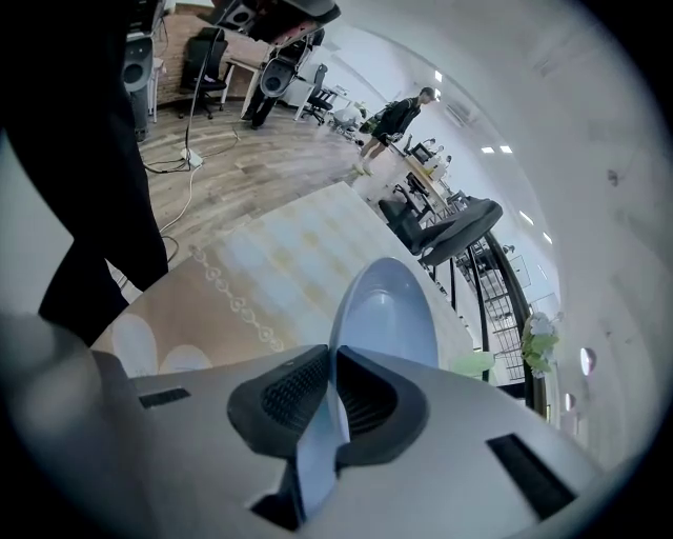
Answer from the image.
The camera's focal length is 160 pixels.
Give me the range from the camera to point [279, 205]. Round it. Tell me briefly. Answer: It's roughly 4 ft from the lens.
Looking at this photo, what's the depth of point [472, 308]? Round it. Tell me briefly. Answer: Roughly 9 ft.
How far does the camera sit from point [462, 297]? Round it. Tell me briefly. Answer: I'd estimate 9 ft.
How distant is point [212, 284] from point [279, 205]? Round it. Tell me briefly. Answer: I'd say 4 ft.
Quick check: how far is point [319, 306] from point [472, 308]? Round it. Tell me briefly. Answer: The distance is about 13 ft.
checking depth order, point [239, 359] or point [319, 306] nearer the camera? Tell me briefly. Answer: Point [239, 359], I think.
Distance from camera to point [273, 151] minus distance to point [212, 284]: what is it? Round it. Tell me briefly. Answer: Roughly 5 ft farther from the camera.
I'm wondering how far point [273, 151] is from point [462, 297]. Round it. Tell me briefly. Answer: Roughly 13 ft in a straight line.
